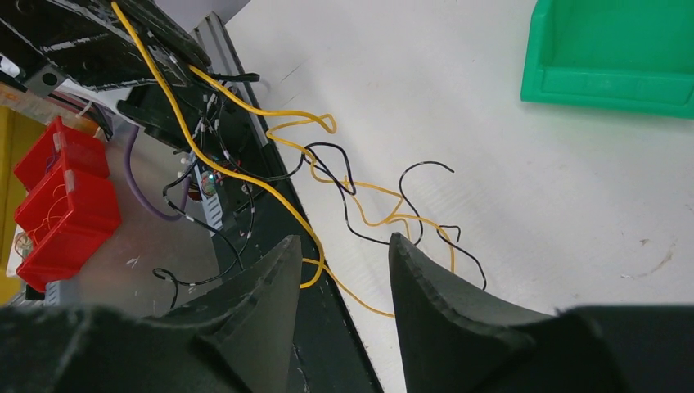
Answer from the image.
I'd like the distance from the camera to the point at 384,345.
That's 31.4 centimetres.
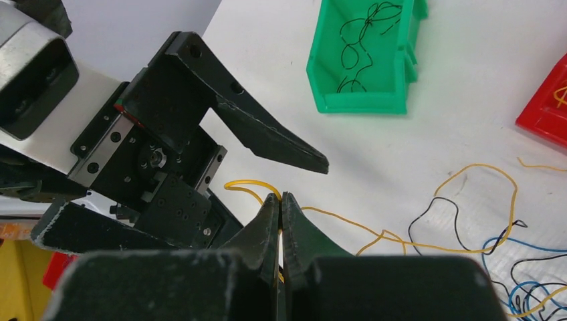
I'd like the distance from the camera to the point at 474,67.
That's 33.6 centimetres.
